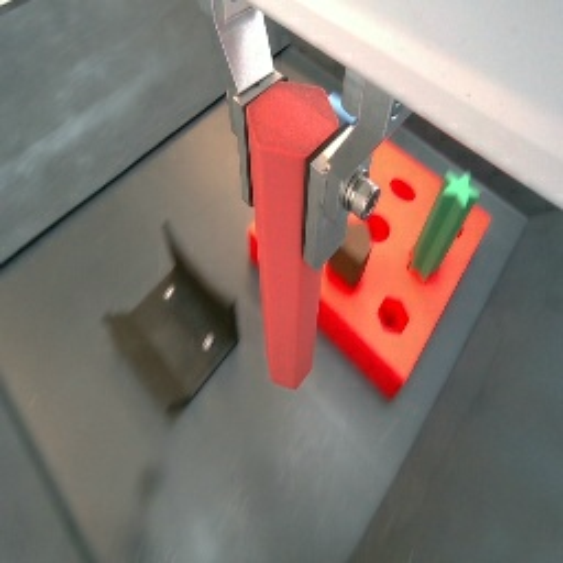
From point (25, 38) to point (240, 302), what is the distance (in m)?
0.395

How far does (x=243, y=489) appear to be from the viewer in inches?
14.15

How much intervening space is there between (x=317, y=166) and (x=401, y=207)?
0.384 meters

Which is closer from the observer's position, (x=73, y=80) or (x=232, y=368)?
(x=232, y=368)

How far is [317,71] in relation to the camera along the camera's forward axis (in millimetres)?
656

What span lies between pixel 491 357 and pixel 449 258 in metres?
0.098

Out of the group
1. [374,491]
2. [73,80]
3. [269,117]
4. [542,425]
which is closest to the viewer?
[269,117]

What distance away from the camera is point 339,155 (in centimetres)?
10.5

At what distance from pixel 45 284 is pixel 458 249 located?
1.773 ft

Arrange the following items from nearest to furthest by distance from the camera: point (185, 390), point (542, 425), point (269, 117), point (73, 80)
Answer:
point (269, 117) → point (542, 425) → point (185, 390) → point (73, 80)

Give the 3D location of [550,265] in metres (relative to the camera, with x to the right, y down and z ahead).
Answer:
(0.343, -0.015, 0.423)

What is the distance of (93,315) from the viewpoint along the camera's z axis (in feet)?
1.434

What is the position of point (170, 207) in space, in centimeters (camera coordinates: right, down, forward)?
(-15.7, -8.3, 51.2)

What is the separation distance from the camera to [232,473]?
0.365 metres

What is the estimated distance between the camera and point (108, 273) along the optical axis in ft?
1.520

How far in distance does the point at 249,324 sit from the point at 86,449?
209 mm

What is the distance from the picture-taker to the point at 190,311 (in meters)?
0.436

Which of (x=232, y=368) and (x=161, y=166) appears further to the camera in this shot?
(x=161, y=166)

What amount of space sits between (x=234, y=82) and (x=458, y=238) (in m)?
0.400

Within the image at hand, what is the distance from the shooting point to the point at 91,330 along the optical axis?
0.429 metres

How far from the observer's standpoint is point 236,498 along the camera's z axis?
1.166 feet

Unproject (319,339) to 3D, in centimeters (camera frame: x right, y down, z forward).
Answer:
(5.6, 5.5, 43.0)

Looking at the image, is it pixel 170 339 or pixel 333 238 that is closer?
pixel 333 238
